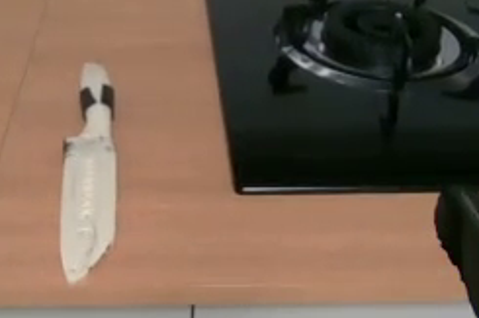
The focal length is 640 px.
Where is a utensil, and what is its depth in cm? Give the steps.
Position in the image: (88, 180)
Edge pixels: (62, 172), (113, 174)
Apparent span = √((113 - 62)² + (174 - 172)²) = 51 px
Actual span ≈ 4.1 cm
Distance from the camera = focal length × actual span / apparent span = 640 × 4.1 / 51 = 51.5 cm
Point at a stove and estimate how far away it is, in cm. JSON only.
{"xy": [423, 82], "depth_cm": 61.5}
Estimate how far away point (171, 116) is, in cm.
58.1
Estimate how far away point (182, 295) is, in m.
0.439
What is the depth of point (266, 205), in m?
0.496
